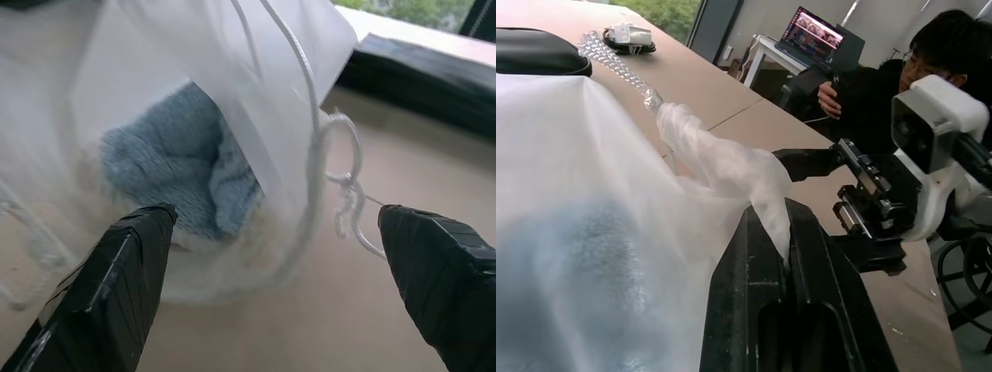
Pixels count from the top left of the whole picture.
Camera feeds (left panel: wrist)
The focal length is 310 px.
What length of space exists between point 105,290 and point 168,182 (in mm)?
90

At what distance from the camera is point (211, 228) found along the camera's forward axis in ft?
0.482

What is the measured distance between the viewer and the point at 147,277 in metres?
0.072

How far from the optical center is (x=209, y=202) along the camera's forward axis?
14.8cm

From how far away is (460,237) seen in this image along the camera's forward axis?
67 millimetres

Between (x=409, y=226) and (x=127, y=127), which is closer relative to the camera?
(x=409, y=226)

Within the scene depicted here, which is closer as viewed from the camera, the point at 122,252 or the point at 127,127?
the point at 122,252

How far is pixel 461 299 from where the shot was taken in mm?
62

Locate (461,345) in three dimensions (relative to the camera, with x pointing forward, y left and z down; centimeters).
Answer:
(6.3, -4.5, 3.3)

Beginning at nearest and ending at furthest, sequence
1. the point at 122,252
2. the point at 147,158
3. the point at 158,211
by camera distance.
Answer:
1. the point at 122,252
2. the point at 158,211
3. the point at 147,158

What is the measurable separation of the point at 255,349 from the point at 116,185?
0.100 m

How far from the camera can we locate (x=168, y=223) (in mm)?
92

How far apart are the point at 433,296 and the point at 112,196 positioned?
131mm

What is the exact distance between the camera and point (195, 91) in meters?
0.149

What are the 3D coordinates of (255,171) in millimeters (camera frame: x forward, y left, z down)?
(135, -5, -7)

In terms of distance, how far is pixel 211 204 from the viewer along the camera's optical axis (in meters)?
0.148

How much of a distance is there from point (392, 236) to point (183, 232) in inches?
3.60
